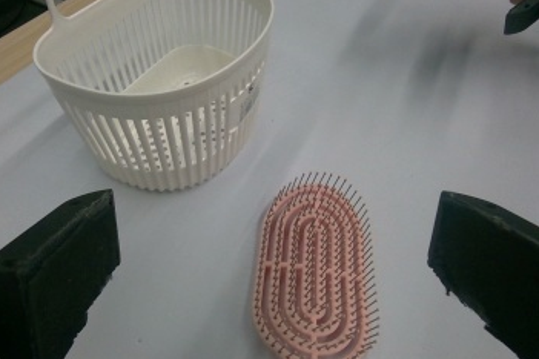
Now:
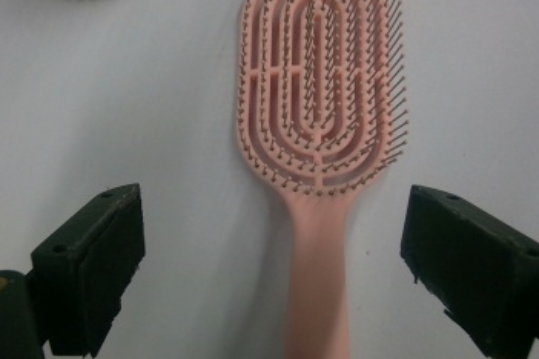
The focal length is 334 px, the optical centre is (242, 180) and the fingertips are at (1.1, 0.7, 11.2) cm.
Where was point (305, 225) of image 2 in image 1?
out of view
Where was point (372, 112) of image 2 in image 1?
[353, 306]
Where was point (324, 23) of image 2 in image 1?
[320, 237]
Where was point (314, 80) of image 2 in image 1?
[311, 276]
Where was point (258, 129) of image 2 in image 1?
[269, 308]
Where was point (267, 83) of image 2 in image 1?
[278, 274]
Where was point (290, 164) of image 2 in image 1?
[293, 340]
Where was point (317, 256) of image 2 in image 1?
out of view
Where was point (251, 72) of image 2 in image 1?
[266, 263]
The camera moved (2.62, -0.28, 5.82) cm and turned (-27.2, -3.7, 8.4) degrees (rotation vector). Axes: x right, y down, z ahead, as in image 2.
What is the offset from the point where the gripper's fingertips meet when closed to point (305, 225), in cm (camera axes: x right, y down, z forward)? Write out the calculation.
In image 1: out of view, so can't triangulate
Depth ≈ 13.2 cm
Right of the camera = (x − centre x) × depth ÷ focal length = (305 − 242) × 13.2 ÷ 334 = 2.5 cm
Down from the camera = (y − centre y) × depth ÷ focal length = (225 − 180) × 13.2 ÷ 334 = 1.8 cm
From the fingertips = (right, down, depth) − fingertips = (2.5, 1.8, 13.2) − (1.1, 0.7, 11.2) = (1.4, 1.1, 2.0) cm
Between the fingers? no
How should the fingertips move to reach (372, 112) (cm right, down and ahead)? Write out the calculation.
In image 1: (353, 306)
Lens distortion: small, but the point shifts too little to triangulate reliably
Depth ≈ 15.0 cm
Right of the camera = (x − centre x) × depth ÷ focal length = (372 − 242) × 15.0 ÷ 334 = 5.8 cm
Down from the camera = (y − centre y) × depth ÷ focal length = (112 − 180) × 15.0 ÷ 334 = -3.1 cm
From the fingertips = (right, down, depth) − fingertips = (5.8, -3.1, 15.0) − (1.1, 0.7, 11.2) = (4.7, -3.8, 3.8) cm
Between the fingers? no
